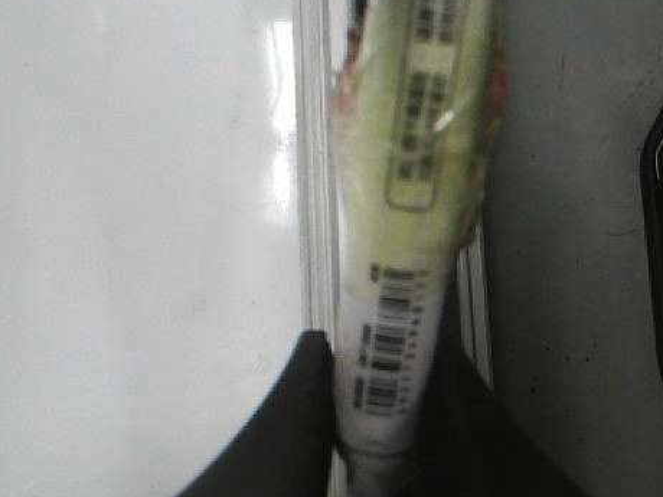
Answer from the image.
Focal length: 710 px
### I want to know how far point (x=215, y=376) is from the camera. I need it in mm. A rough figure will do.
Around 206 mm.

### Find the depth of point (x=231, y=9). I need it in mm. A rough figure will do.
I'd say 212 mm.

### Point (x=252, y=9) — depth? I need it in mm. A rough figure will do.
That's 213 mm.

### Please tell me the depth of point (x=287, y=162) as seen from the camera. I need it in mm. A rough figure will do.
Around 213 mm.

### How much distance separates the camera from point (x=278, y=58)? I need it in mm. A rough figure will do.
About 215 mm from the camera.

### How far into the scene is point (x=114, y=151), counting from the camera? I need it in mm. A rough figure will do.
The depth is 206 mm.

